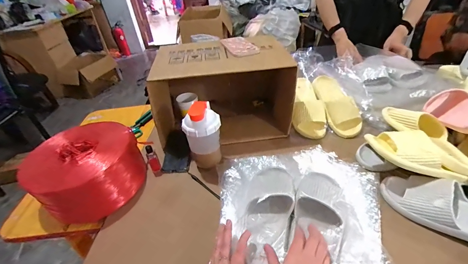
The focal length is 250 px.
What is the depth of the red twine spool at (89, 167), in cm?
64.7
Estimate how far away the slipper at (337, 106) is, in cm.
83.7
